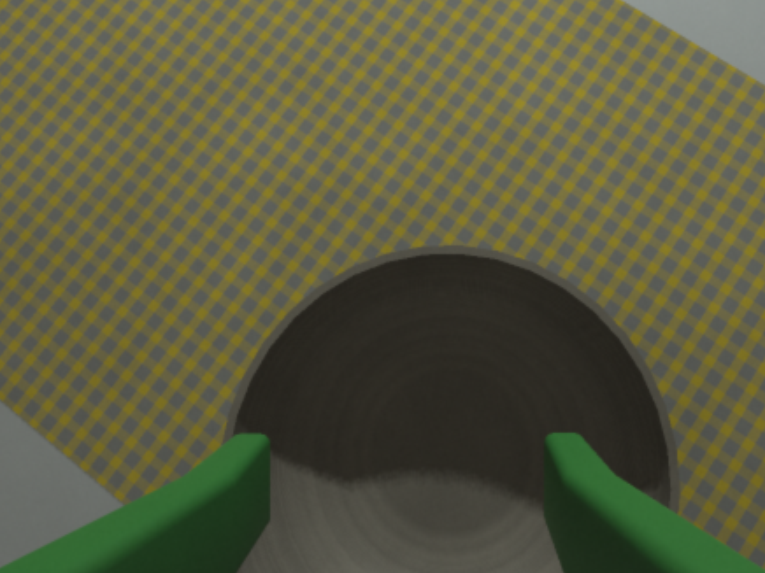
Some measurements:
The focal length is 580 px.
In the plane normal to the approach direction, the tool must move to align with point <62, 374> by 6 in left and 0 in up.
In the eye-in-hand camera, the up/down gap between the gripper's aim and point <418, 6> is 7 in up.
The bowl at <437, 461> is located 4 in from the end effector's fingertips.
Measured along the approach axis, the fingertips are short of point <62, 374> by 4 in.
